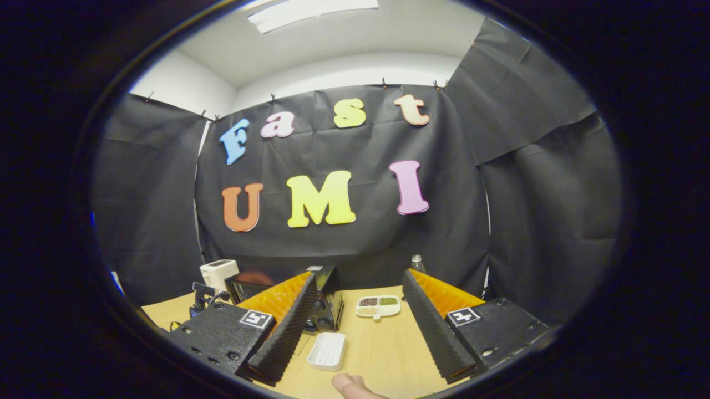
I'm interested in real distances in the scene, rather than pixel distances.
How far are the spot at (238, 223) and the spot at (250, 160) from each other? 0.449 metres.
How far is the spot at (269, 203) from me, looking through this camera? 0.917 metres.
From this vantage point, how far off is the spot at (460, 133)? 0.895 metres.
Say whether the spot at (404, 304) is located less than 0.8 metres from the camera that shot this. Yep.
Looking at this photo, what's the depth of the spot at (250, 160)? 0.965 metres.
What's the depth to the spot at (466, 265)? 0.809 metres.
